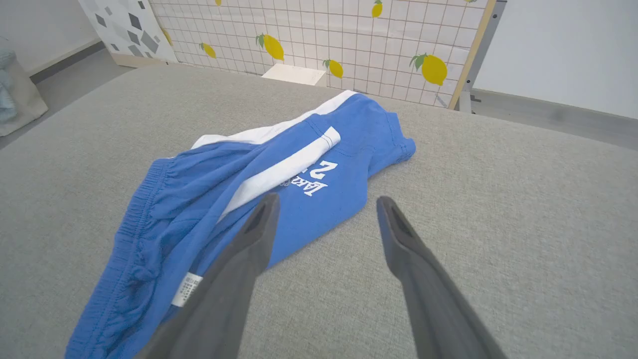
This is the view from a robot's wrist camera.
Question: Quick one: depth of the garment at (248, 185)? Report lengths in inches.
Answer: 9.2 inches.

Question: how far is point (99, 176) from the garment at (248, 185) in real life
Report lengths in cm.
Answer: 22.3 centimeters.

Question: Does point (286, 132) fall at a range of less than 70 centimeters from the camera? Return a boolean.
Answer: True

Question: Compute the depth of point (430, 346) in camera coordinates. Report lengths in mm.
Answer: 61 millimeters.

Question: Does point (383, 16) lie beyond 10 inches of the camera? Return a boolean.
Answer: True

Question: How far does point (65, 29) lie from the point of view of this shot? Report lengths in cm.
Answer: 140.9 centimeters.

